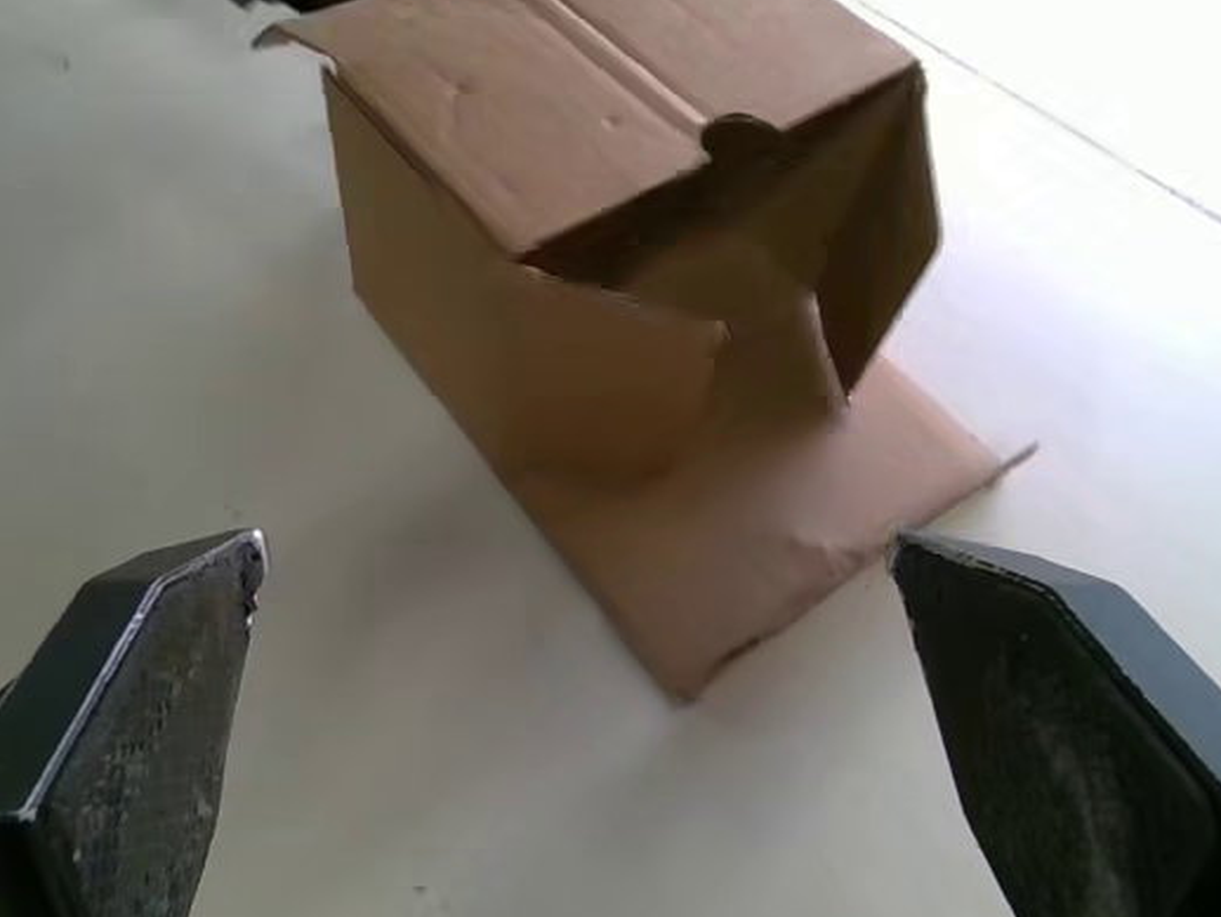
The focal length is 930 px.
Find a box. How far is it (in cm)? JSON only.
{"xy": [637, 185], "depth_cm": 16.3}
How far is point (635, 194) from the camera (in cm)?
16.2
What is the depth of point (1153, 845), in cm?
6.3
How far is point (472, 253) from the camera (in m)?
0.17
